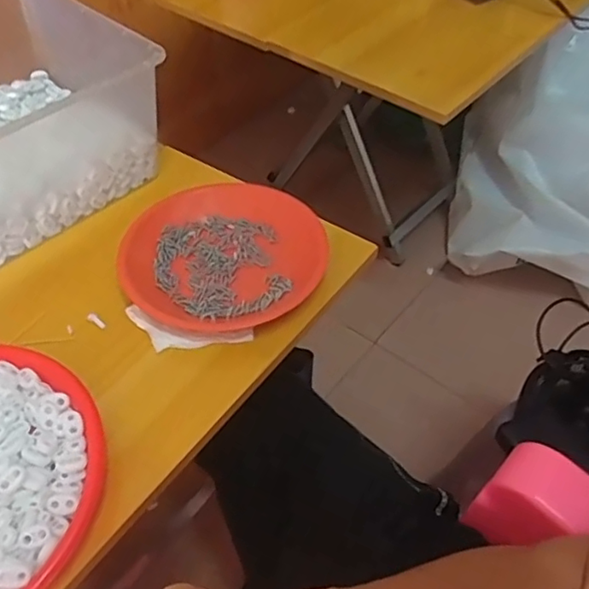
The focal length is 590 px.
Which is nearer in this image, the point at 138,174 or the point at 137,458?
the point at 137,458

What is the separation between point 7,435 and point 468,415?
0.780 metres

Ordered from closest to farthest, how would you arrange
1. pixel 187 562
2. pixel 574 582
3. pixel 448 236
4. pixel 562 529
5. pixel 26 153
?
pixel 574 582 → pixel 562 529 → pixel 26 153 → pixel 187 562 → pixel 448 236

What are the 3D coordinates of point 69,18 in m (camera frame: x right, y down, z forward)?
(-0.247, -0.301, 0.651)

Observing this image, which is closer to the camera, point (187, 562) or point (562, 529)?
point (562, 529)

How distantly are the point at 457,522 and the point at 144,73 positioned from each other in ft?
1.664

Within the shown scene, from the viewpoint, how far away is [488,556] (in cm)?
36.2

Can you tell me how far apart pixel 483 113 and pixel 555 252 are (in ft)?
1.077

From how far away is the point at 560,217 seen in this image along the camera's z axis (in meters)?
1.081

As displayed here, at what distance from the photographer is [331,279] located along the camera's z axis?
0.555m

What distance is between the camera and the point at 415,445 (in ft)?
3.427

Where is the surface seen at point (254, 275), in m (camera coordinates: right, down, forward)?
(-0.039, -0.017, 0.570)

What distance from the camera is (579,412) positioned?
656 millimetres

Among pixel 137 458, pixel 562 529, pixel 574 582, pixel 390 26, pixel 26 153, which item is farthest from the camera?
pixel 390 26

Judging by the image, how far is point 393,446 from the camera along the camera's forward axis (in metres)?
1.052

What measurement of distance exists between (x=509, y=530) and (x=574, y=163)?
766mm

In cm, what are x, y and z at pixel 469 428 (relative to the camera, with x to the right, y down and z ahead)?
(29.7, 23.0, 101.9)

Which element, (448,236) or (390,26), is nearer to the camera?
(390,26)

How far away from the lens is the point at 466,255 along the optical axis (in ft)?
3.593

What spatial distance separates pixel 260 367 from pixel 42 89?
1.568 ft

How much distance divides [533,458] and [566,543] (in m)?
0.080

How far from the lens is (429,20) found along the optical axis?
0.963m

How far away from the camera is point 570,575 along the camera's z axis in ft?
1.140
